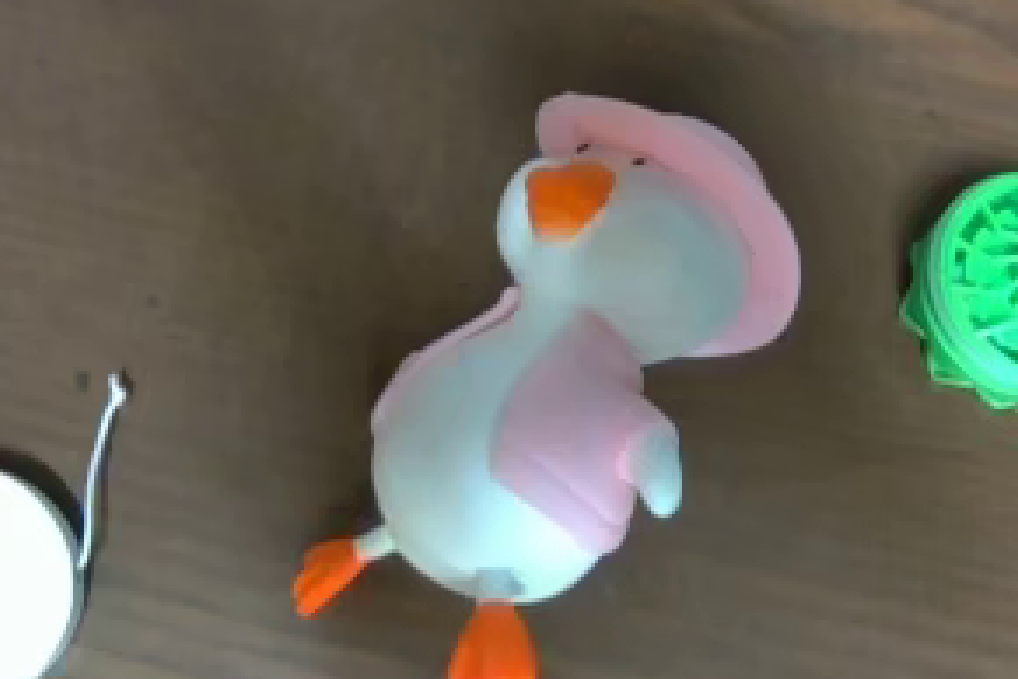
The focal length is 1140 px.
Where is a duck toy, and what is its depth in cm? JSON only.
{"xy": [522, 453], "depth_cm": 20.6}
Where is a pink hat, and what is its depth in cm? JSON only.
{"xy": [582, 117], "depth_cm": 22.5}
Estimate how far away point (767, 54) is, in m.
0.28
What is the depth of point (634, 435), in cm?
21.3
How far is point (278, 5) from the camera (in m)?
0.26
